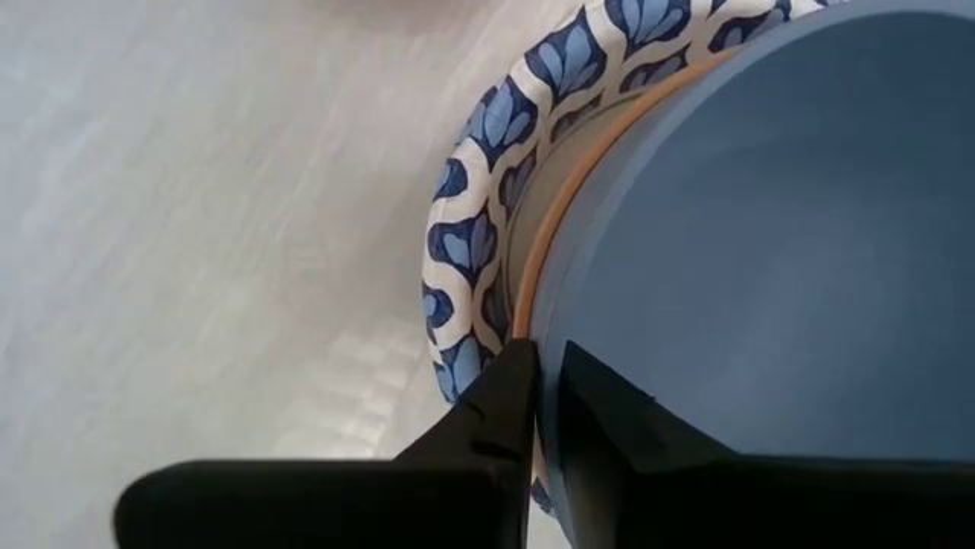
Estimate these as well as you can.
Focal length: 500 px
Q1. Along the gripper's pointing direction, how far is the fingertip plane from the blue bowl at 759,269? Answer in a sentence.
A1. For the fingertips to be even with the blue bowl at 759,269, the arm must advance 1.2 in.

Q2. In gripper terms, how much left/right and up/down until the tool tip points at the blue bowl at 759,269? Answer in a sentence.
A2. To point right at the blue bowl at 759,269, I need to shift 2.5 in right and 0.4 in up.

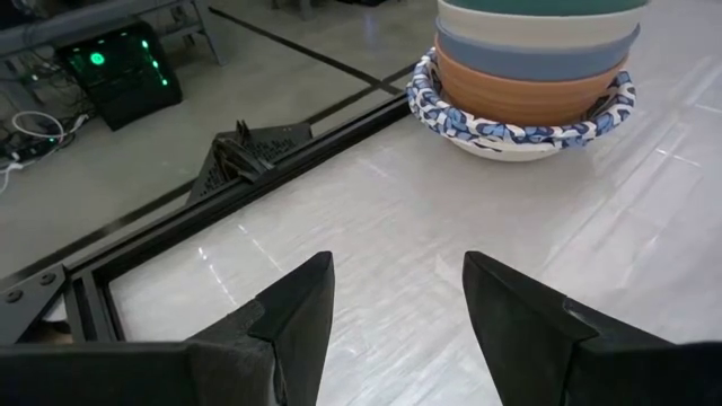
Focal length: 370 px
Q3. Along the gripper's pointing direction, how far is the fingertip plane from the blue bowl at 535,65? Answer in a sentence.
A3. For the fingertips to be even with the blue bowl at 535,65, the arm must advance 6.5 in.

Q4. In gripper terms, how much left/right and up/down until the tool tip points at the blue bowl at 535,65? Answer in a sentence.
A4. To point right at the blue bowl at 535,65, I need to shift 4.1 in right and 2.3 in up.

